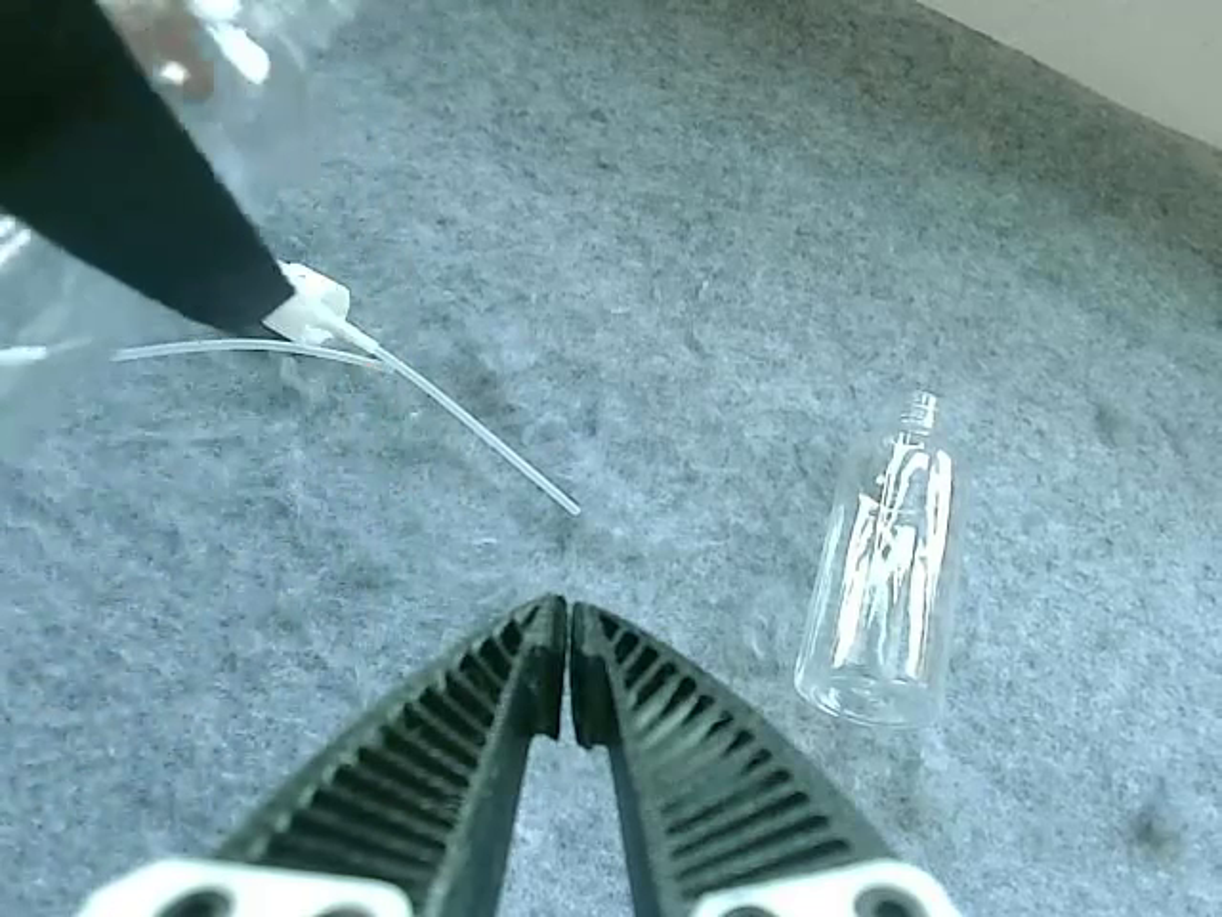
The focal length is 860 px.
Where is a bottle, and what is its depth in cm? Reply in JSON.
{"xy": [875, 644], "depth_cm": 27.6}
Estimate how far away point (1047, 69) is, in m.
0.45
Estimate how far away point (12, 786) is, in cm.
20.1
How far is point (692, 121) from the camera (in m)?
0.36
